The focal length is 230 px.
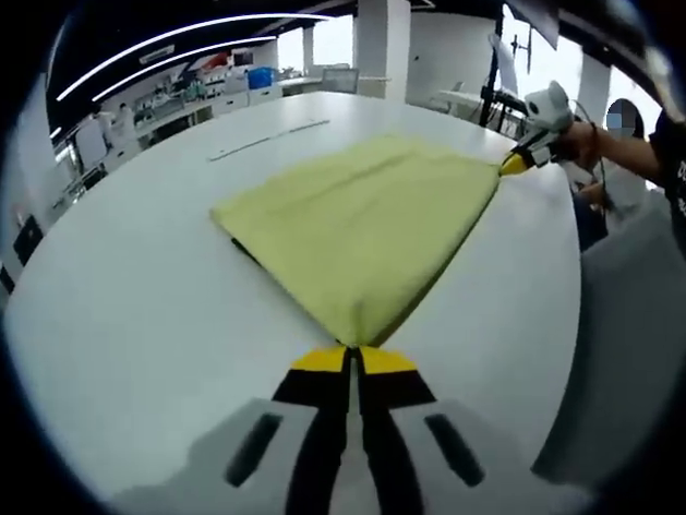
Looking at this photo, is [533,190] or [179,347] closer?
[179,347]

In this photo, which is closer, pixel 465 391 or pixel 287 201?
pixel 465 391

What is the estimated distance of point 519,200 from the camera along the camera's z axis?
25.7cm

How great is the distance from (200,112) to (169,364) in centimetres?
280.6

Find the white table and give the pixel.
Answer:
(133, 311)

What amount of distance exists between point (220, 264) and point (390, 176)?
22.3 cm

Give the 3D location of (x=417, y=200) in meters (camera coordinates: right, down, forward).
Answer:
(0.081, -0.063, 0.238)

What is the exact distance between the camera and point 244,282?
0.173 m

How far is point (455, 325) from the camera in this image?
14.1 centimetres

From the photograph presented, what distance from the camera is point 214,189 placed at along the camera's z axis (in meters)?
0.281

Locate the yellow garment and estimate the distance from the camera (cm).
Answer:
[368, 225], 20.4 cm

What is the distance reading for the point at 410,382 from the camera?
7.9 cm

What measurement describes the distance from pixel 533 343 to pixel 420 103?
5542mm

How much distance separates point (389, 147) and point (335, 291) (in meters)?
0.293

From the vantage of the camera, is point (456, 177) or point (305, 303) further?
point (456, 177)

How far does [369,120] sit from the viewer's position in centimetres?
50.2

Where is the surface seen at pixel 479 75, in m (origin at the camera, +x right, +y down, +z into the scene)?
(2.699, -3.622, 2.888)

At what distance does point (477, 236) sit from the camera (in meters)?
0.204

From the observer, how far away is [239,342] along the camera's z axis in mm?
138
